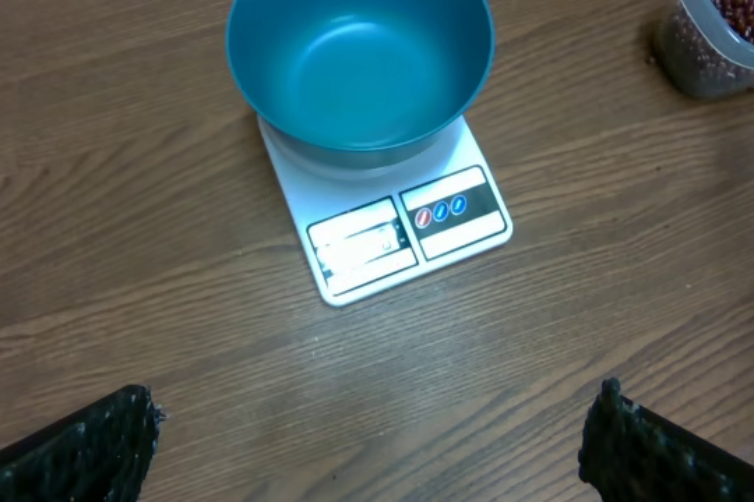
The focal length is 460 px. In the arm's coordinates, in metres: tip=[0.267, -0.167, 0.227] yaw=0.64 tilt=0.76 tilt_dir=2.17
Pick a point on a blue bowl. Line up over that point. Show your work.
Blue bowl: at (362, 71)
Where the gripper would land: (362, 398)
Gap right in the image ≈ -0.005 m
Gap up in the image ≈ 0.238 m
Image right, in the arm's axes = (cos(yaw), sin(yaw)) = (cos(0.64), sin(0.64)) = (0.802, 0.597)
Image up, in the arm's axes = (-sin(yaw), cos(yaw)) = (-0.597, 0.802)
Move = gap right * image right + gap up * image up = -0.005 * (0.802, 0.597) + 0.238 * (-0.597, 0.802) = (-0.146, 0.188) m
Goal = tip + move = (0.267, -0.167) + (-0.146, 0.188) = (0.121, 0.021) m
Length of the move = sqrt((-0.146)^2 + 0.188^2) = 0.238 m
Lined up already (within 0.02 m)? 0.238 >= 0.02, so no
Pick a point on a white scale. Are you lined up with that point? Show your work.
White scale: at (395, 221)
Where the gripper would land: (362, 398)
Gap right in the image ≈ 0.022 m
Gap up in the image ≈ 0.125 m
Image right, in the arm's axes = (cos(yaw), sin(yaw)) = (cos(0.64), sin(0.64)) = (0.802, 0.597)
Image up, in the arm's axes = (-sin(yaw), cos(yaw)) = (-0.597, 0.802)
Move = gap right * image right + gap up * image up = 0.022 * (0.802, 0.597) + 0.125 * (-0.597, 0.802) = (-0.057, 0.113) m
Goal = tip + move = (0.267, -0.167) + (-0.057, 0.113) = (0.210, -0.054) m
Length of the move = sqrt((-0.057)^2 + 0.113^2) = 0.127 m
Lined up (within 0.02 m)? 0.127 >= 0.02, so no
